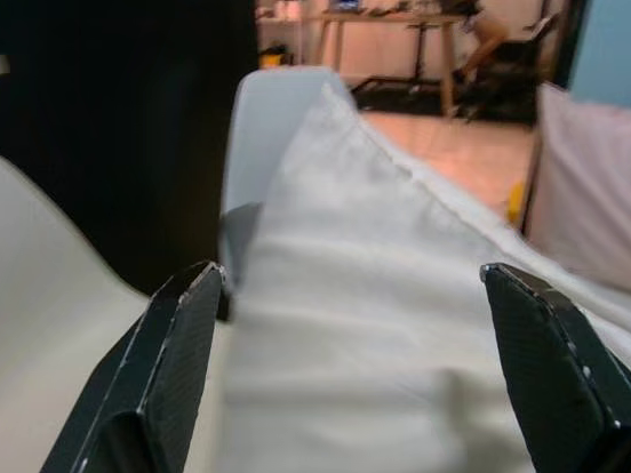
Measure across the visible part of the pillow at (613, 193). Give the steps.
True size: about 30.6 cm
Endpoints: (607, 282), (619, 109)
Size in pixels = sqrt((619 - 607)^2 + (282 - 109)^2) = 173 px
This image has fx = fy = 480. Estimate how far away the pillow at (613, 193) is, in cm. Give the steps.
Distance from the camera = focal length * true size / size in pixels = 480 * 30.6 / 173 = 84.9 cm
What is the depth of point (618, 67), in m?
0.915
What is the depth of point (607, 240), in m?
0.826
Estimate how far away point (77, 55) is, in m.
0.799
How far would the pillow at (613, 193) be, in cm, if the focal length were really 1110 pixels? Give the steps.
Distance from the camera = focal length * true size / size in pixels = 1110 * 30.6 / 173 = 196.3 cm
